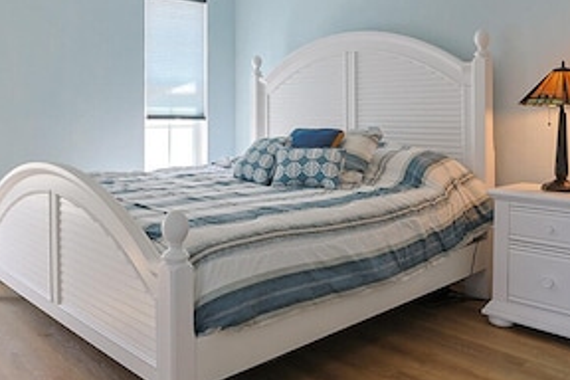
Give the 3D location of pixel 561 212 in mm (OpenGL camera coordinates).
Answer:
(1331, -94, -2815)

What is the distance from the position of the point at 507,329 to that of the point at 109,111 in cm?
315

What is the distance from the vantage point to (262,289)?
206cm

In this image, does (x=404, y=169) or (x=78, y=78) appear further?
(x=78, y=78)

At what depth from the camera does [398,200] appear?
9.41 ft

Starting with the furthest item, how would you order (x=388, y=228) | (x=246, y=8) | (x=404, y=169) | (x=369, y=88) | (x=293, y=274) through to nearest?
1. (x=246, y=8)
2. (x=369, y=88)
3. (x=404, y=169)
4. (x=388, y=228)
5. (x=293, y=274)

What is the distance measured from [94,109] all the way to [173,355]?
2.88 meters

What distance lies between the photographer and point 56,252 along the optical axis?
2.60 metres

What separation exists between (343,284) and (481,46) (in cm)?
182

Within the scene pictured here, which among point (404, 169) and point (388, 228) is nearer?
point (388, 228)

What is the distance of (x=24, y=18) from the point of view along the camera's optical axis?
3.78 meters

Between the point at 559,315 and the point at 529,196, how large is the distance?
58 cm

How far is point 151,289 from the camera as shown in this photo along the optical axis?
1955 mm

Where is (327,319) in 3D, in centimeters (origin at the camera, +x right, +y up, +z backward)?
(17, -52, -239)

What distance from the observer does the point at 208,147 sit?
512 centimetres

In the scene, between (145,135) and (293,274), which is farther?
(145,135)

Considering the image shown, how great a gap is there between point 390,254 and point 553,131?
136 cm

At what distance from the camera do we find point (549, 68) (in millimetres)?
3208

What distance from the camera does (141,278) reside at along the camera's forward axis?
2008mm

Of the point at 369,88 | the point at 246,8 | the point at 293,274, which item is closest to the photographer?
the point at 293,274

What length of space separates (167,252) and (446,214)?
1759mm

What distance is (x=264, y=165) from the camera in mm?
3372

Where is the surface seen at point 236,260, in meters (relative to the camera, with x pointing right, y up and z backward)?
(-0.18, -0.24, -2.02)
